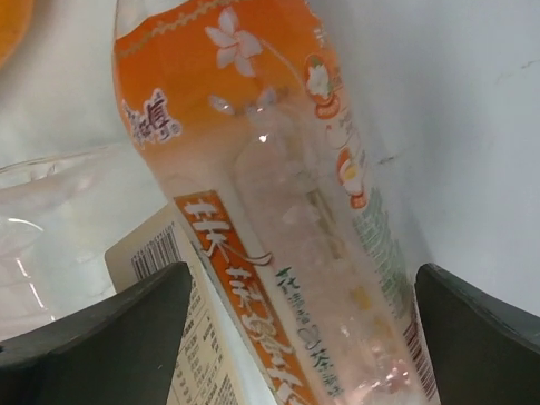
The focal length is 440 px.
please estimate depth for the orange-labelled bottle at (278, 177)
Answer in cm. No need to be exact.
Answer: 11
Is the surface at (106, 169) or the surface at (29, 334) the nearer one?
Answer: surface at (29, 334)
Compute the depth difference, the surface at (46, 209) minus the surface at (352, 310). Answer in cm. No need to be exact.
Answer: 9
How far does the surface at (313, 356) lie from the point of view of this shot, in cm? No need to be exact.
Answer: 12
